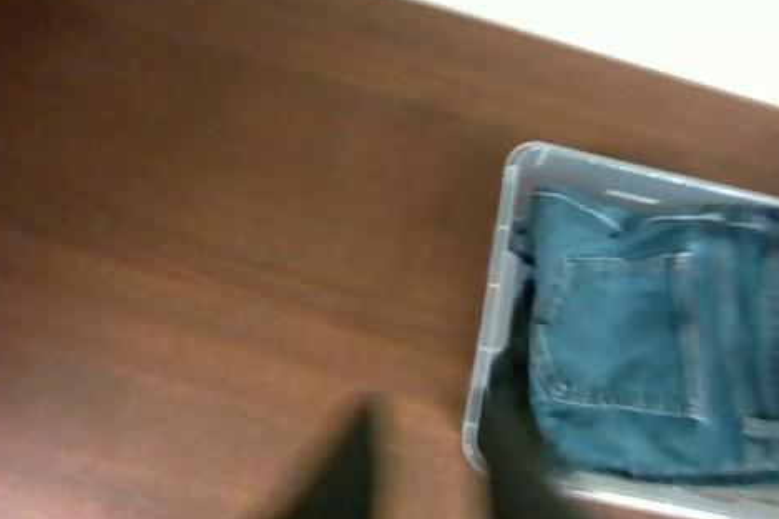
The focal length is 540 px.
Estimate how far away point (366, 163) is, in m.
0.601
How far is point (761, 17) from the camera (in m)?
0.587
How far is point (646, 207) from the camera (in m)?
0.506
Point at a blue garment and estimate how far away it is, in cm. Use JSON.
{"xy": [686, 346], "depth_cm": 45.4}
